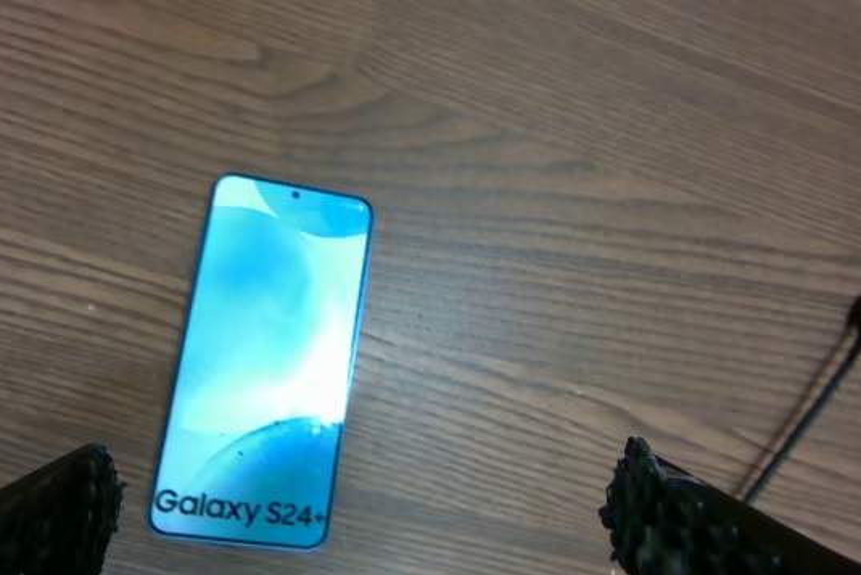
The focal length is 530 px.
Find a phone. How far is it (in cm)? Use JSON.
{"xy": [245, 477], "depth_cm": 22.0}
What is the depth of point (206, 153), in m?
0.247
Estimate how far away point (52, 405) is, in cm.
21.9
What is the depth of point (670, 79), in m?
0.305
